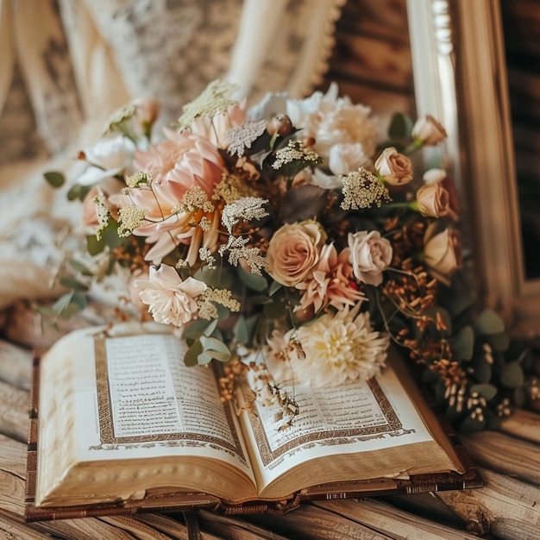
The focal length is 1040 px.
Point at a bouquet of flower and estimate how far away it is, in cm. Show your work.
Location: (291, 243)
Edge pixels: (80, 153), (522, 357)
Apparent size = sqrt((522 - 80)^2 + (357 - 153)^2) = 487 px
True size ≈ 36.6 cm
Distance = focal length * true size / apparent size = 1040 * 36.6 / 487 = 78.2 cm
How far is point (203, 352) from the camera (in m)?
0.766
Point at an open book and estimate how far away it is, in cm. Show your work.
Location: (210, 446)
Edge pixels: (30, 425), (465, 456)
Apparent size = sqrt((465 - 30)^2 + (456 - 425)^2) = 436 px
True size ≈ 31.2 cm
Distance = focal length * true size / apparent size = 1040 * 31.2 / 436 = 74.4 cm
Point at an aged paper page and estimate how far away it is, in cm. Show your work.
Location: (334, 423)
Edge pixels: (251, 442), (415, 408)
Apparent size = sqrt((415 - 251)^2 + (442 - 408)^2) = 167 px
True size ≈ 12.3 cm
Distance = focal length * true size / apparent size = 1040 * 12.3 / 167 = 76.6 cm
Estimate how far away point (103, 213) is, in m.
0.752
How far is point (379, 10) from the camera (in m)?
1.035
